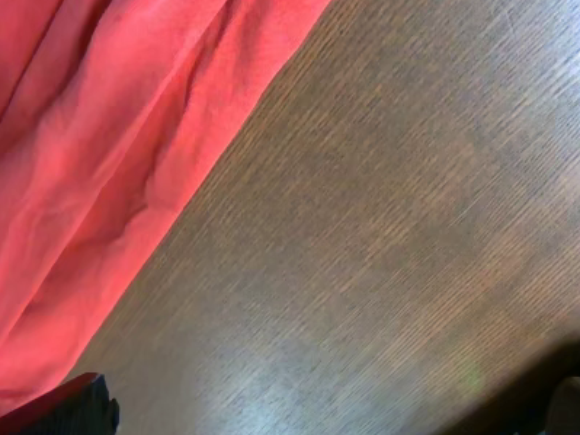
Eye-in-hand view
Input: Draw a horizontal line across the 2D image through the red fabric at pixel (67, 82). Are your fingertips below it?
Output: yes
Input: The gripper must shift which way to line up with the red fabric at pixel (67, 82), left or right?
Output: left
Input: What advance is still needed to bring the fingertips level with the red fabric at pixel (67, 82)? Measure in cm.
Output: 12.8 centimeters
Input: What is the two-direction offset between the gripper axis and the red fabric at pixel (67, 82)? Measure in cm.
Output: left 10.9 centimeters, up 4.5 centimeters
